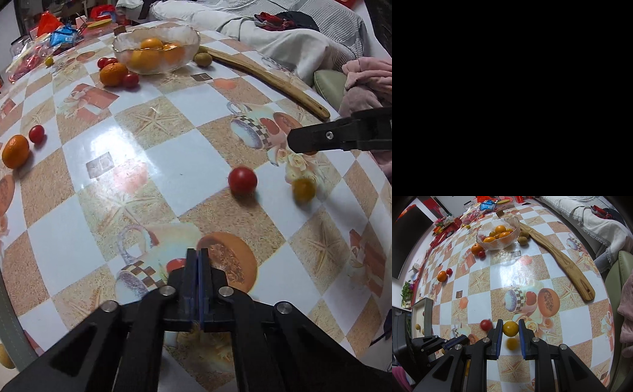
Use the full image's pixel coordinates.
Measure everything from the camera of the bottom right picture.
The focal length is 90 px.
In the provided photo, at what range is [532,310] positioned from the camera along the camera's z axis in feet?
0.522

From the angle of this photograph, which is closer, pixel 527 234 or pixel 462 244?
pixel 527 234

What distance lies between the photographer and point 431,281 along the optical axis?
0.296 meters

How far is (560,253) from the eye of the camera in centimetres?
15.9

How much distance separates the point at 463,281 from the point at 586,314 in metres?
0.295

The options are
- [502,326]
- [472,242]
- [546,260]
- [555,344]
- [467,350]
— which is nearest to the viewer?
[467,350]

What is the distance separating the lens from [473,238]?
0.279 metres

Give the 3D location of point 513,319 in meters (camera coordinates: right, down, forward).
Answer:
(0.005, 0.036, 0.164)

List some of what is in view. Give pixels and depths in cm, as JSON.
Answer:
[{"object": "small round yellow fruit", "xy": [510, 328], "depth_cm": 10.4}, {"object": "glossy checkered desk", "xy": [497, 274], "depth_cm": 19.9}]

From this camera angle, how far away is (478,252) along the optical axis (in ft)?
0.728

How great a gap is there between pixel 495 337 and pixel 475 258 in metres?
0.234

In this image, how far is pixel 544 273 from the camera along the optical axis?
6.72 inches

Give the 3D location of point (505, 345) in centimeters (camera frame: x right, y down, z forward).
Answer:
(-0.9, 8.5, 15.5)

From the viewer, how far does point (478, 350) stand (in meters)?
0.061

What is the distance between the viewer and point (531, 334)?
0.085m

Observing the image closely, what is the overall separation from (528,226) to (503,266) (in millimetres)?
175

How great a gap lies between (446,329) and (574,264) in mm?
346

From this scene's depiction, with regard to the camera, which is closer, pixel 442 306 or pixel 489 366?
pixel 489 366
